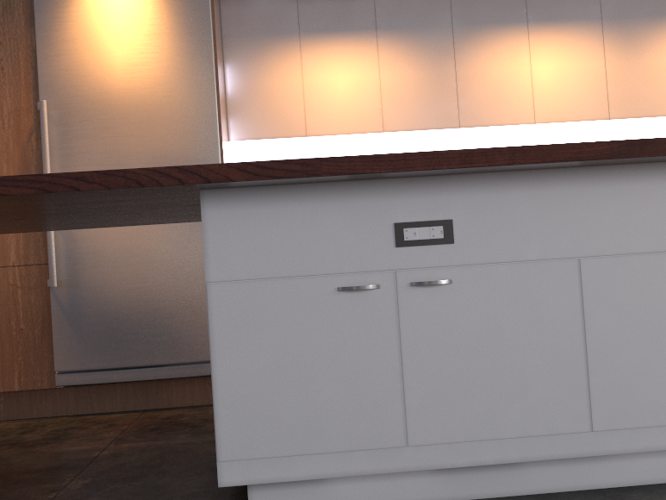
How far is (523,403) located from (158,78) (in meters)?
2.83

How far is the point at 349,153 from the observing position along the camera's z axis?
16.5ft

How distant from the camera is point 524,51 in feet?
16.0

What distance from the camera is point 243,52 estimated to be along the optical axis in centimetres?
476

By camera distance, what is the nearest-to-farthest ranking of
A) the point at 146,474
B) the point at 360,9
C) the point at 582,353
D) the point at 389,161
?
the point at 389,161 < the point at 582,353 < the point at 146,474 < the point at 360,9

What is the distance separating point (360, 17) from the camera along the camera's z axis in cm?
482

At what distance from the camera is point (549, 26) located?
4906 mm

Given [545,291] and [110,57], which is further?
[110,57]

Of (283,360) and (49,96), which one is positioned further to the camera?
(49,96)

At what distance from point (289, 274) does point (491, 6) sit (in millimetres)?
3431

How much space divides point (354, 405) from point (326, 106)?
302 centimetres

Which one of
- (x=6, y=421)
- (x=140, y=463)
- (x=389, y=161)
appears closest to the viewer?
(x=389, y=161)

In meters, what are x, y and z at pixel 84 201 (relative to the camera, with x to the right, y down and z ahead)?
(-0.70, -0.14, 2.15)

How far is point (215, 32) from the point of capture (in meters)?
4.22

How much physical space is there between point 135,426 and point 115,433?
0.51 feet

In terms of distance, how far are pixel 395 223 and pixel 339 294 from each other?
25 centimetres

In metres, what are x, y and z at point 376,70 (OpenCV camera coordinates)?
(0.27, -1.13, 4.82)

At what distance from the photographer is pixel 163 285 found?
4.07 m

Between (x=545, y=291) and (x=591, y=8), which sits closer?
(x=545, y=291)

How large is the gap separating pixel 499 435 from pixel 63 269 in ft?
9.05

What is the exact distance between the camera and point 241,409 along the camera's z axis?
6.73 feet

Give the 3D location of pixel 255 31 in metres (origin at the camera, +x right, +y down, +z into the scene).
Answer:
(-0.49, -1.36, 4.78)

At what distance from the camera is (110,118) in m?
4.08
